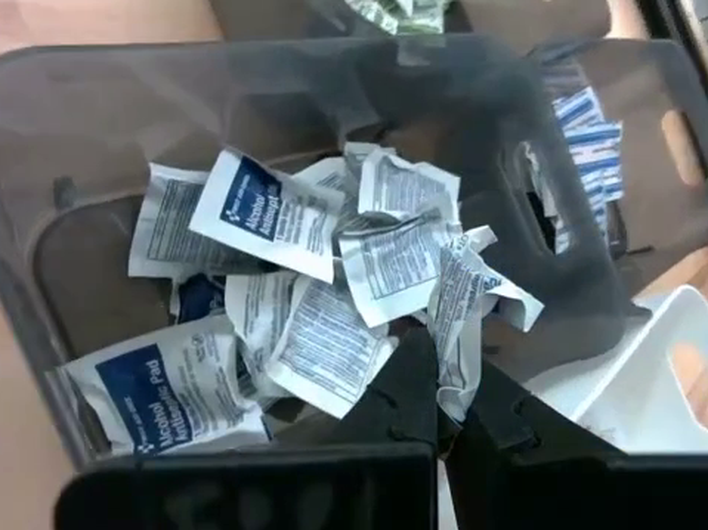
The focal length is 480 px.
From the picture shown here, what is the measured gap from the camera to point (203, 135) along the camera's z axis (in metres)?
0.170

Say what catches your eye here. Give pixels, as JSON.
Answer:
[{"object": "grey bin", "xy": [8, 176]}, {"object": "single packet", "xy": [458, 319]}]

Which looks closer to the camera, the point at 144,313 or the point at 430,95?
the point at 144,313

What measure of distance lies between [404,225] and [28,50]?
0.388 feet

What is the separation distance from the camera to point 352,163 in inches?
7.57

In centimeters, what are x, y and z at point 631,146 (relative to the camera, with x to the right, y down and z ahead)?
(20.6, -8.8, 33.8)

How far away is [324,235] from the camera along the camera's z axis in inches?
6.82

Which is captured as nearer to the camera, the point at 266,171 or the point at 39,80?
the point at 39,80

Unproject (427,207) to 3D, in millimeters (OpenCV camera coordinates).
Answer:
(29, -23, 186)

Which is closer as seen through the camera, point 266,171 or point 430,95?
point 266,171

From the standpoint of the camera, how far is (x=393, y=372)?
83mm

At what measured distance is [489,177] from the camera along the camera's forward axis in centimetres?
22.8

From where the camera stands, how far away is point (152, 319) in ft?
0.576

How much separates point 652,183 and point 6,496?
0.399 m

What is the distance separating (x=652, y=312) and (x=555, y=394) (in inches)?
2.91

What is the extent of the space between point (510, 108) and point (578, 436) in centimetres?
17.9

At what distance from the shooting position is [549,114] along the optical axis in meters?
0.198

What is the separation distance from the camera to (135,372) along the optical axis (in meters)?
0.158
